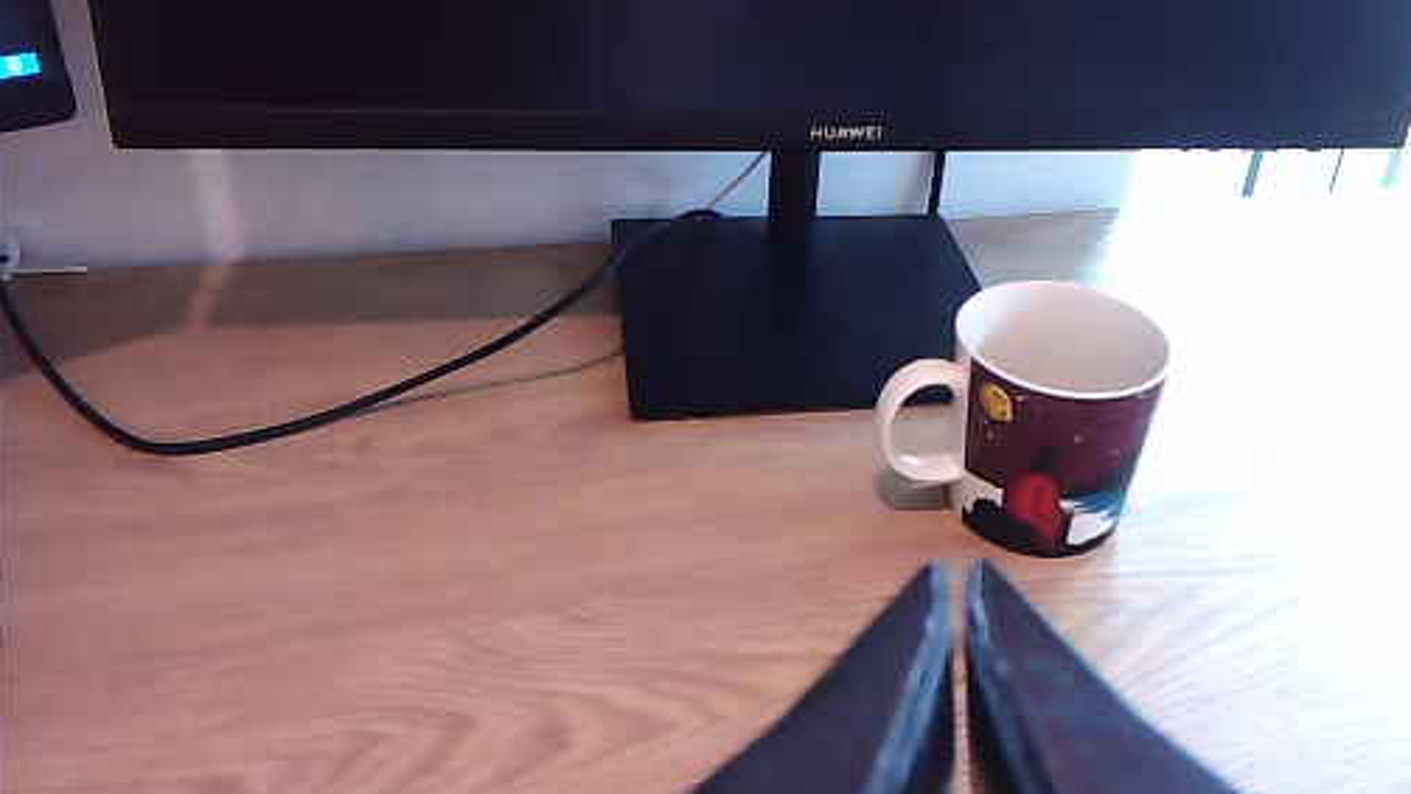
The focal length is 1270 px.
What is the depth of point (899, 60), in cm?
51.2
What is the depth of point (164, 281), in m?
0.586
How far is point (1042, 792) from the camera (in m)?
0.086
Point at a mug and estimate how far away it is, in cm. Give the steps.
Pixel: (1016, 472)
Edges: (975, 528), (1056, 283)
Size in the image = √((1056 − 975)² + (528 − 283)²) = 258 px
True size ≈ 10.1 cm
Distance from the camera = focal length × true size / size in the image = 1270 × 10.1 / 258 = 49.7 cm
